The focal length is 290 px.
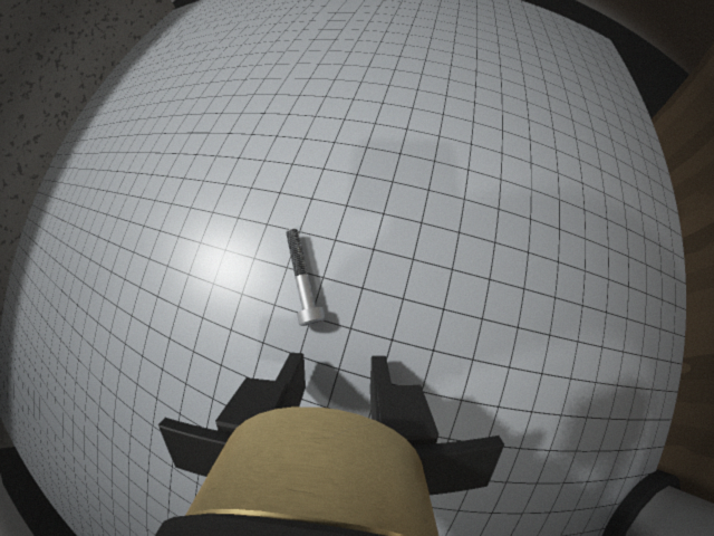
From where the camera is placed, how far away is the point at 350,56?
8.66 inches

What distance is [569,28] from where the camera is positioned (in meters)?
0.227

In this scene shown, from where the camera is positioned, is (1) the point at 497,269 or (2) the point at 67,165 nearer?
(1) the point at 497,269

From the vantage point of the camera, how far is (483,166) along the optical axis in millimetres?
177

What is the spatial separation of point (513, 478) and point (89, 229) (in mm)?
420

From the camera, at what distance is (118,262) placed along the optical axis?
0.189 metres

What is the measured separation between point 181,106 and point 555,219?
35.7 cm

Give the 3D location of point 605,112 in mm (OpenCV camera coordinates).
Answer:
(254, -159, 183)

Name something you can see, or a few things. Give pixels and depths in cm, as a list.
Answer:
- bolt [302,283]: 15.6 cm

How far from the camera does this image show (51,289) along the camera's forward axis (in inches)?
7.74

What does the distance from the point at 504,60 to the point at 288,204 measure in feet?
0.833

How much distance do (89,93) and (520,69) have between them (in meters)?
0.675

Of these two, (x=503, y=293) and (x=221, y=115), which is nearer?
(x=503, y=293)

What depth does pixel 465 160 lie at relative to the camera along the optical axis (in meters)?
0.179

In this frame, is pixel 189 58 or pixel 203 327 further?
pixel 189 58

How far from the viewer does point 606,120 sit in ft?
0.593

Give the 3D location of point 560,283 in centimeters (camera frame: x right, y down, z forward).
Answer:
(13.1, 1.0, 15.2)

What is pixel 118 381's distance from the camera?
0.535 feet
